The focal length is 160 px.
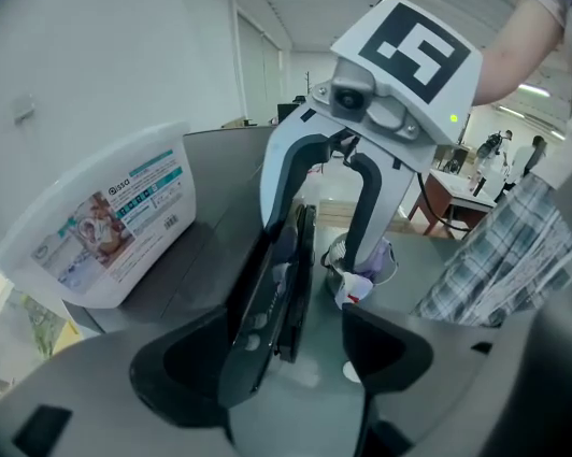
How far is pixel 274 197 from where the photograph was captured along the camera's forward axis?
0.14 m

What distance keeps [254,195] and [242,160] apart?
0.390 ft

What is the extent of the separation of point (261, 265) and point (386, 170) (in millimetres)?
135

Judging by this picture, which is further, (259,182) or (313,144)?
(259,182)

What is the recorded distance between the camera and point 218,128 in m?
1.37

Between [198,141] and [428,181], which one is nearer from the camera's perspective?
[198,141]

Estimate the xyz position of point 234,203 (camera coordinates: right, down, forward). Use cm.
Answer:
(-6.0, -2.9, 18.4)

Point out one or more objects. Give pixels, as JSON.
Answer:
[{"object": "tub", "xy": [103, 227]}]

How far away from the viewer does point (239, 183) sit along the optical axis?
21.6 cm

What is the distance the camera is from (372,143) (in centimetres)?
11.9

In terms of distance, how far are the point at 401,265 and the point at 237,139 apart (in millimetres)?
1303

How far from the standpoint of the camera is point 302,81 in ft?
12.07

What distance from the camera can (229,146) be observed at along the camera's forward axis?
33.9cm

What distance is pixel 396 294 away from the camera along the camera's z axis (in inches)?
35.55

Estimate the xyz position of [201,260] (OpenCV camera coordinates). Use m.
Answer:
(-0.073, 0.028, 0.130)

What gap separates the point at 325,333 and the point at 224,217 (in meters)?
0.90

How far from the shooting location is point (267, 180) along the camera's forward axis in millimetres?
141

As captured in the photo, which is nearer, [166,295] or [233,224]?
[166,295]
